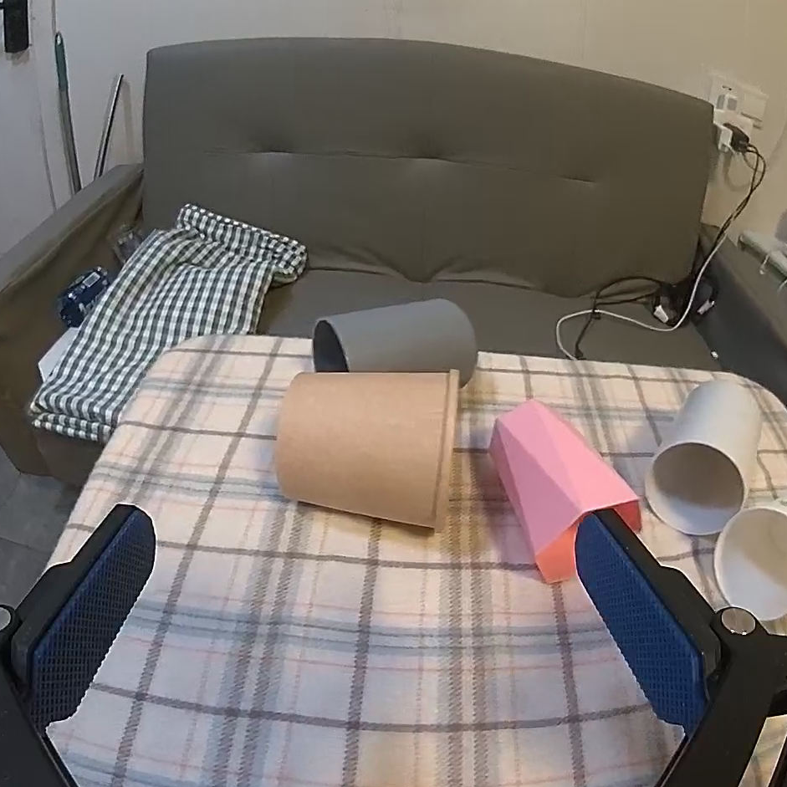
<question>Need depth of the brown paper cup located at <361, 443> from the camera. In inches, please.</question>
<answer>9.7 in</answer>
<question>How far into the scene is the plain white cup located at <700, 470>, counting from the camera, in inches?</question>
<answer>12.2 in</answer>
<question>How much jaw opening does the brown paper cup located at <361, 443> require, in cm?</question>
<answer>8.7 cm</answer>
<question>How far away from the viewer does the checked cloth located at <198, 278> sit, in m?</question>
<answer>0.800 m</answer>
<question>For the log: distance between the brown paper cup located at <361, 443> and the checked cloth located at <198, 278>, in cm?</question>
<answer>64.1 cm</answer>
